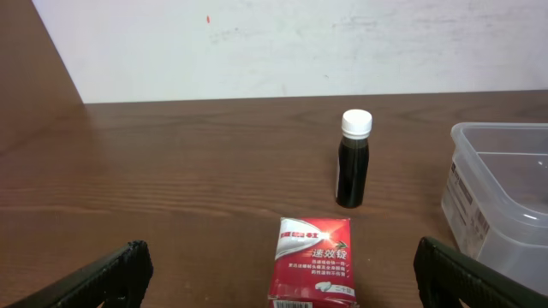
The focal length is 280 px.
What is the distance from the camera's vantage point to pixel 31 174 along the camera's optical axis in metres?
0.430

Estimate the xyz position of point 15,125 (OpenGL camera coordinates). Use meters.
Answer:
(-0.485, 0.055, -0.514)

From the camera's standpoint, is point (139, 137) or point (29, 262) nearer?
point (29, 262)

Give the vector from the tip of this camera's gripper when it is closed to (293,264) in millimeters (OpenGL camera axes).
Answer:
(14, -48, -112)

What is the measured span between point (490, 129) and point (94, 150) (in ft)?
1.848

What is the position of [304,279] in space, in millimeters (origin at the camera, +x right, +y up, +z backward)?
(20, -88, -196)

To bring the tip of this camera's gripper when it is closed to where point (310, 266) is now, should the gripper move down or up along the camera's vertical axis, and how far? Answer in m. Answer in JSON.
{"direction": "down", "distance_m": 0.049}

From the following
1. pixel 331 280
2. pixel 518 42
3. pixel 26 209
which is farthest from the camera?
pixel 518 42

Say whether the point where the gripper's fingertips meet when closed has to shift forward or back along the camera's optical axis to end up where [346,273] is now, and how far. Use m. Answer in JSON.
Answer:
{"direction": "forward", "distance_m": 0.103}

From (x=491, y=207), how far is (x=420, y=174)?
0.156 m

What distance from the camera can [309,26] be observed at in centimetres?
51.4

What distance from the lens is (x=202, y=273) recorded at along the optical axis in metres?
0.272

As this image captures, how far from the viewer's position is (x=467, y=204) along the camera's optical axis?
26.4 centimetres

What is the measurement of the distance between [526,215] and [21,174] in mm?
619

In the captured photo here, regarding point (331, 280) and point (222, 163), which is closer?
point (331, 280)

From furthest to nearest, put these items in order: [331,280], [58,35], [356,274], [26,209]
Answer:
1. [58,35]
2. [26,209]
3. [356,274]
4. [331,280]

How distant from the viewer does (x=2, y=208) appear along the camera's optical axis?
0.369 metres

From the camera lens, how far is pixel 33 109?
1.780 ft

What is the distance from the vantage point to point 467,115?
485mm

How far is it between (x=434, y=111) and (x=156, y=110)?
550mm

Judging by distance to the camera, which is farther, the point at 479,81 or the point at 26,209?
the point at 479,81

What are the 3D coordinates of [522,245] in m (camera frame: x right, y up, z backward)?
(0.186, -0.068, -0.208)

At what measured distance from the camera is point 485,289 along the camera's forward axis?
0.208 feet

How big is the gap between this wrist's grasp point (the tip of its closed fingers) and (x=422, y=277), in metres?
0.050

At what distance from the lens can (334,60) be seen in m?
0.544

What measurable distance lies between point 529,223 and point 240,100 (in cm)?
50.9

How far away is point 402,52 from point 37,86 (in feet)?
2.359
